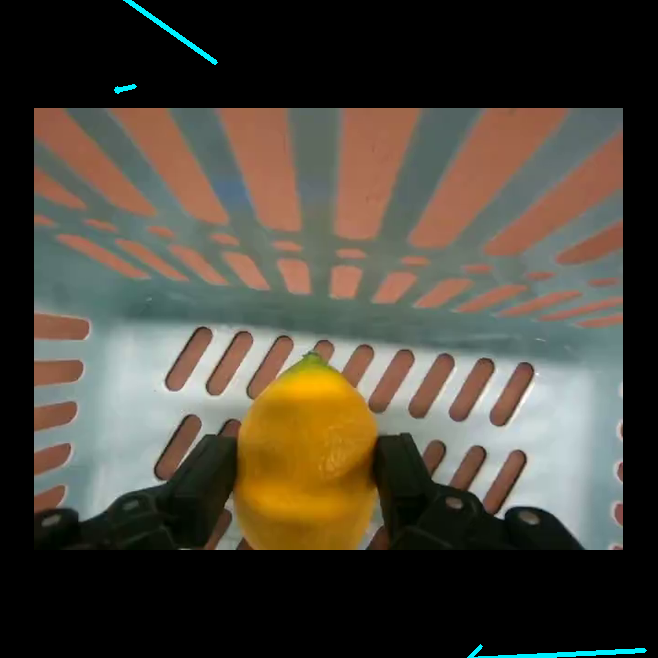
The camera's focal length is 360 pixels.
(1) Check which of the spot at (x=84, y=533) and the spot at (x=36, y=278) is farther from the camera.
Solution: The spot at (x=36, y=278)
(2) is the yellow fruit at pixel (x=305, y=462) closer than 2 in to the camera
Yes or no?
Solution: No
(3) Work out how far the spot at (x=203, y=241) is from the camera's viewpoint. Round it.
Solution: Roughly 5 in
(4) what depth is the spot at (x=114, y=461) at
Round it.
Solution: Roughly 7 in
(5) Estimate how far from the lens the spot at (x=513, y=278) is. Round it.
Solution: Roughly 5 in
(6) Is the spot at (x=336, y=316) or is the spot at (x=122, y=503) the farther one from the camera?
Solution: The spot at (x=336, y=316)
